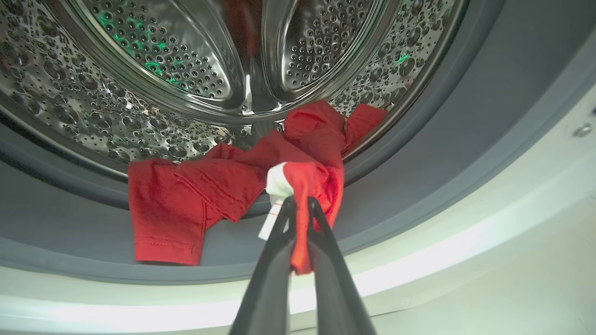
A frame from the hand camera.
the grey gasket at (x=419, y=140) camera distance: 5.6 in
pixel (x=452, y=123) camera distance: 4.9 in
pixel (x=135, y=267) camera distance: 5.6 in
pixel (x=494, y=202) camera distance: 5.7 in
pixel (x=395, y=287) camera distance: 8.1 in
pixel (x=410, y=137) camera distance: 6.0 in
